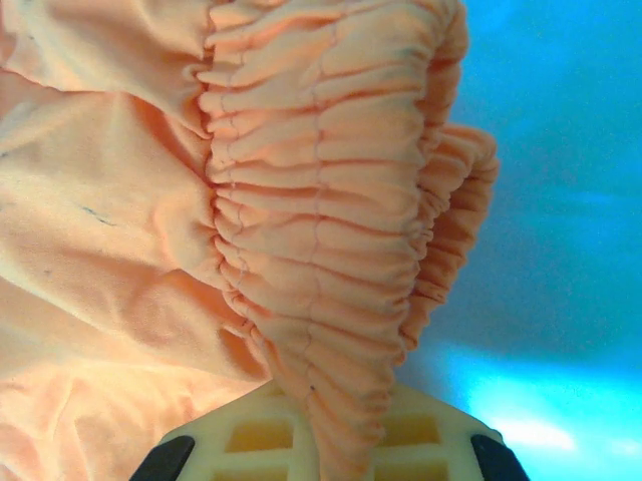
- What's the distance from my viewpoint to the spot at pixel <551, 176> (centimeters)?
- roughly 9.3 cm
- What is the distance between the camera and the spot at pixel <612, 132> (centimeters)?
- roughly 8.6 cm
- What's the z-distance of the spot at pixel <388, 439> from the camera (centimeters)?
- roughly 7.1 cm
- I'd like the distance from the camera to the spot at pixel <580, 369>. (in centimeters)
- roughly 9.7 cm
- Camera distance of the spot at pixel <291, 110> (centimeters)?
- roughly 7.9 cm
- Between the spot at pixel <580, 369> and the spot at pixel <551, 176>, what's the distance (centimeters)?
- roughly 4.8 cm
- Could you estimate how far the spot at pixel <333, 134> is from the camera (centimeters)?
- roughly 7.5 cm
